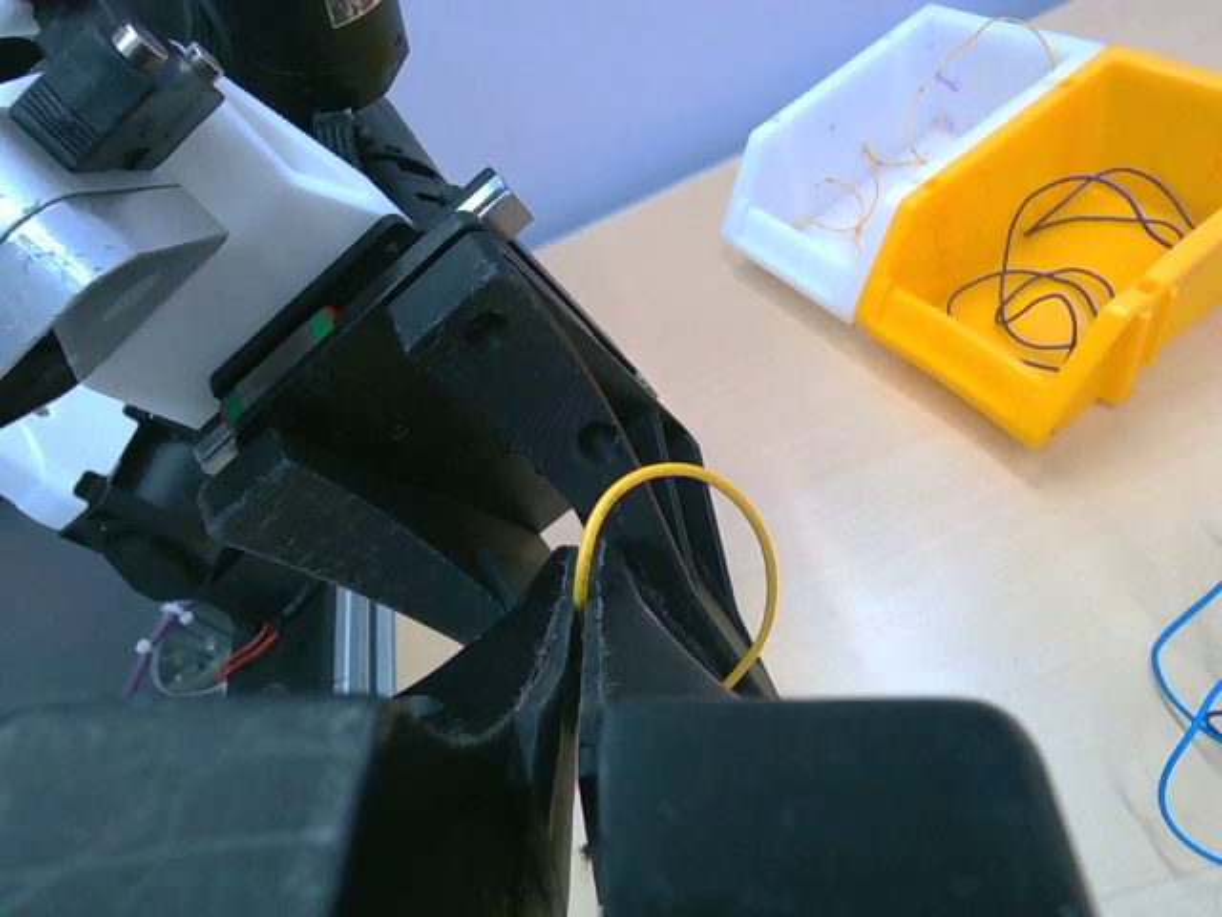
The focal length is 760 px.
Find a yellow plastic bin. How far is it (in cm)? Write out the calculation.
Location: (1135, 109)
Edges: (982, 144), (1181, 331)
Apparent size = sqrt((1181 - 982)**2 + (331 - 144)**2) = 273 px
Actual size ~ 12.5 cm
Depth = focal length * actual size / apparent size = 760 * 12.5 / 273 = 34.8 cm
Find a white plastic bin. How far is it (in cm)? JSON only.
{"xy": [804, 153], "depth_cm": 44.5}
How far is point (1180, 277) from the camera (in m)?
0.29
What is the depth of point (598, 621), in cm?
10.1
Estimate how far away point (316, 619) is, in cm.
44.4
